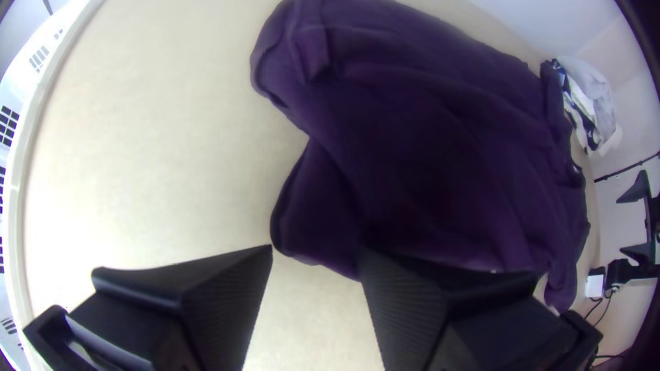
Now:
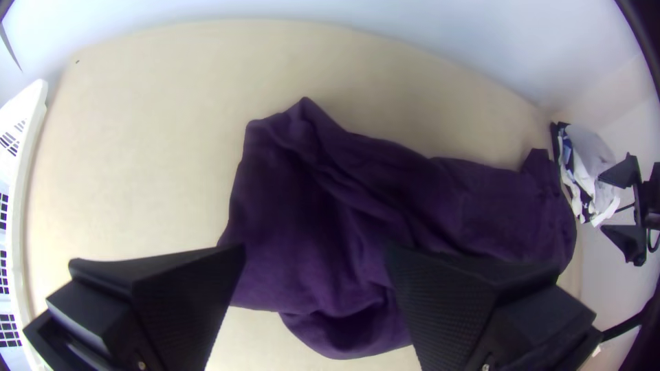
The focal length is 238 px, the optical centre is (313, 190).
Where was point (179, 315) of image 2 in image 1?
on the gripper
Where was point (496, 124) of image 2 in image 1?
[483, 27]
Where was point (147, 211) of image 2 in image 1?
[202, 10]
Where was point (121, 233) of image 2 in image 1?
[173, 24]
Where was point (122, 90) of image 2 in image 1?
out of view
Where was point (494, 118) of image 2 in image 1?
[481, 24]
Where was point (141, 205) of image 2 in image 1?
[197, 8]
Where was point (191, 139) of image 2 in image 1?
out of view
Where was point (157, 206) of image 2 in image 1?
[211, 7]
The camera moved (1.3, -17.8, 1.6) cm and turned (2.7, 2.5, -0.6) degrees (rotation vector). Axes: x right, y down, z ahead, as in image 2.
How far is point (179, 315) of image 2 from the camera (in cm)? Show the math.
In image 1: it moves with the camera, so can't triangulate
Estimated depth ≈ 5.5 cm
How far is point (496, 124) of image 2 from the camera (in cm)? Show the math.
In image 1: (483, 27)
Lens distortion: too large to triangulate
Estimated depth ≈ 28.2 cm
